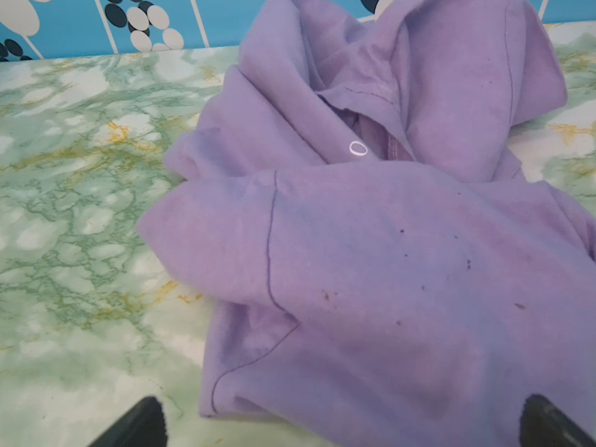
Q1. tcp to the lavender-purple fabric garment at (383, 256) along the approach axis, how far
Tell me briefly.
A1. About 56 mm along the axis.

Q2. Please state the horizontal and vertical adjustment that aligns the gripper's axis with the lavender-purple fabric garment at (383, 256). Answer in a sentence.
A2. Jog 18 mm right and 7 mm up.

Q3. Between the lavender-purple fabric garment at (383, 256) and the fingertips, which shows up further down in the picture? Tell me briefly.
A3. In the picture, the fingertips appear further down.

